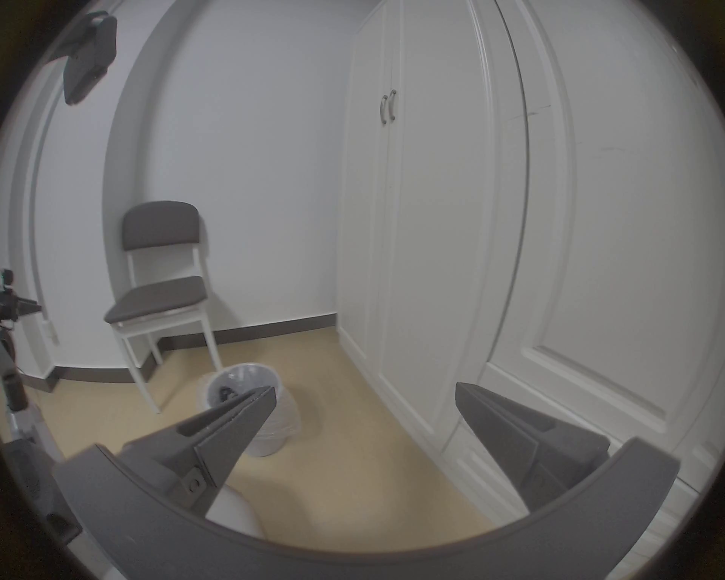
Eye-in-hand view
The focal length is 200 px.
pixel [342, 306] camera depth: 97.2 cm
